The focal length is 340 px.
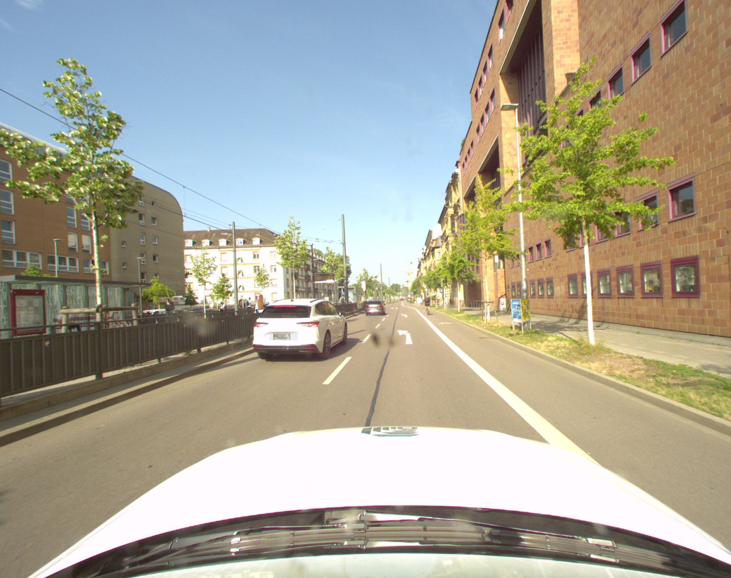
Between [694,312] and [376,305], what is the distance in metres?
23.7

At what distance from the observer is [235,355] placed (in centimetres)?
941

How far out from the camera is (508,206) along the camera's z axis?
779 cm

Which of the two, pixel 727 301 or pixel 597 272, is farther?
pixel 597 272

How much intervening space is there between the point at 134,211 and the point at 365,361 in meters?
6.06

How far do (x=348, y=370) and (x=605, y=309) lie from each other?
10.1 m

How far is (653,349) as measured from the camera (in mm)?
7436

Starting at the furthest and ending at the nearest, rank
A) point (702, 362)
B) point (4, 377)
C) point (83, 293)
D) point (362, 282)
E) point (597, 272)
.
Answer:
point (362, 282), point (83, 293), point (597, 272), point (702, 362), point (4, 377)

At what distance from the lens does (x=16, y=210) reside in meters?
35.3

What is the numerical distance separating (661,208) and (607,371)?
6.02 meters

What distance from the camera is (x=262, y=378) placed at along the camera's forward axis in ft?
22.8

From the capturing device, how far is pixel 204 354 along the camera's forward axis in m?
8.87

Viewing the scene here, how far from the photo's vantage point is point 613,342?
8.74 metres

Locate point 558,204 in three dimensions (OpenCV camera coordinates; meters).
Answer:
(5.03, -2.16, 8.68)

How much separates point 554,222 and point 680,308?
4.12 metres

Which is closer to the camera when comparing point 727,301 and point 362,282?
point 727,301

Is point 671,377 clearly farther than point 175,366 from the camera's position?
No

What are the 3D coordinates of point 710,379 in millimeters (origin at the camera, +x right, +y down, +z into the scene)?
(5269, 1360, 4895)

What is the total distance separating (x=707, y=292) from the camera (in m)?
7.71

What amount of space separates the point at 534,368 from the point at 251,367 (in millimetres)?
6308

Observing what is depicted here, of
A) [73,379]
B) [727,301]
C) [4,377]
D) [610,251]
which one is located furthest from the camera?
[610,251]

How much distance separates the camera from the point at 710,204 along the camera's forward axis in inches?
298

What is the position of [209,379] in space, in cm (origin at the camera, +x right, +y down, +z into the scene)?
(-306, 179, 696)
